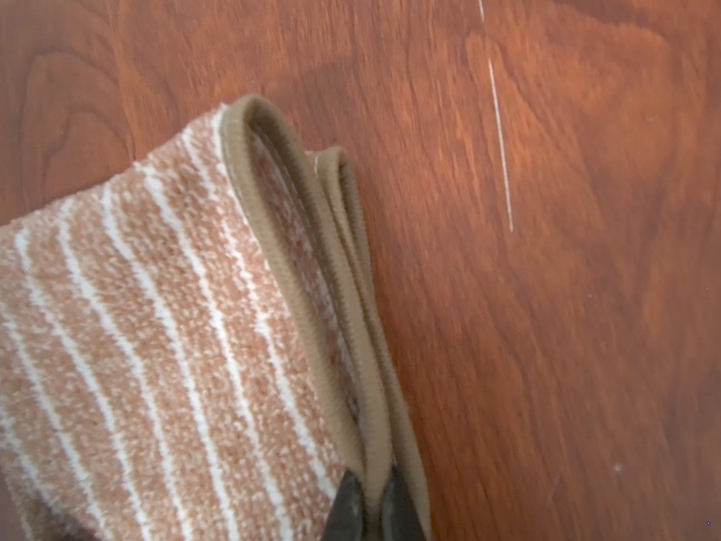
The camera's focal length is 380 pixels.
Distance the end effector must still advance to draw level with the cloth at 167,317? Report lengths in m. 0.025 metres ahead.
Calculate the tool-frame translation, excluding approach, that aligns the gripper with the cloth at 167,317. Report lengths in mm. The gripper should go 59 millimetres to the left and 32 millimetres up.
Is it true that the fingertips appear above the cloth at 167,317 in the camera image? No.
